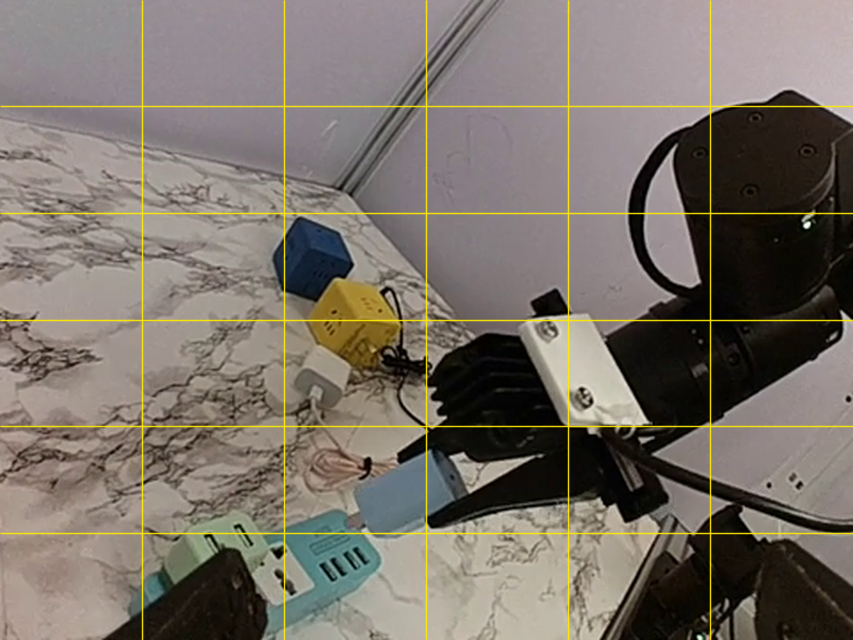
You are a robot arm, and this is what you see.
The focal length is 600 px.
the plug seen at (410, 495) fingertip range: 170 millimetres
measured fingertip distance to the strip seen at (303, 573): 262 millimetres
